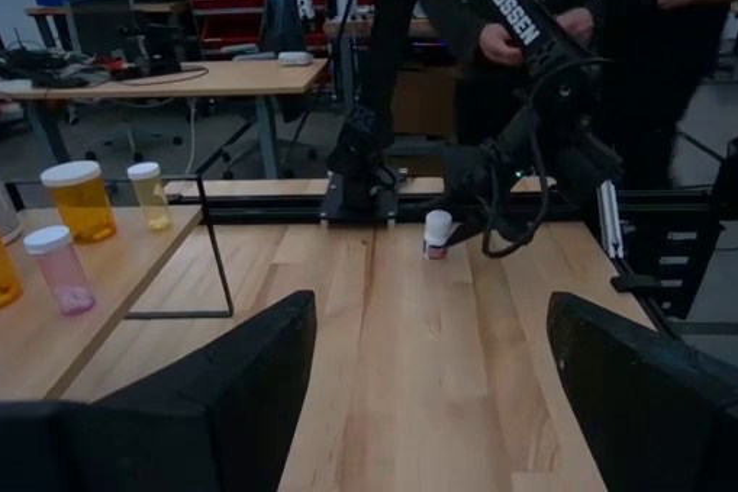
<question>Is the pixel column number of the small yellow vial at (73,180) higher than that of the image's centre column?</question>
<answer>no</answer>
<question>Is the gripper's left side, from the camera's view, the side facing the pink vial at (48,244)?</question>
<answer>yes</answer>
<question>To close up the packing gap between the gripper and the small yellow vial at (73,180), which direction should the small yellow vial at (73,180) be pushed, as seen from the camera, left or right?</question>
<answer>right</answer>
